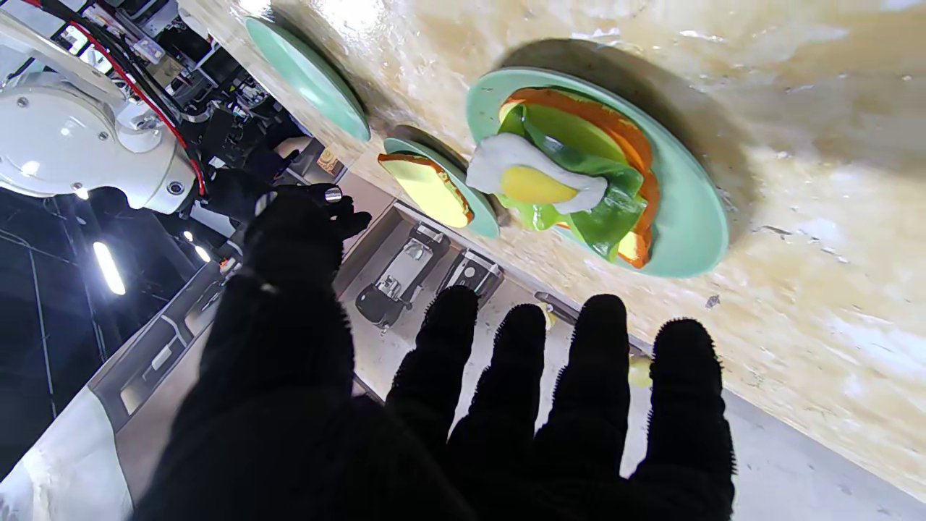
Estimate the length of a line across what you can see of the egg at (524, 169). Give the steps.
True size: about 7.7 cm
Edges: (473, 156), (605, 192)
Size in the image = sqrt((605 - 473)^2 + (192 - 156)^2) = 137 px
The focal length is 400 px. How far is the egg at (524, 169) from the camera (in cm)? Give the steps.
Depth = focal length * true size / size in the image = 400 * 7.7 / 137 = 22.5 cm
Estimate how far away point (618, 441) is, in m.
0.104
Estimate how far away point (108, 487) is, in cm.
79.7
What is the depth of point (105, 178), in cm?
30.9
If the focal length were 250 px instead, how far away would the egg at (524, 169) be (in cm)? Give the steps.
Depth = focal length * true size / size in the image = 250 * 7.7 / 137 = 14.1 cm
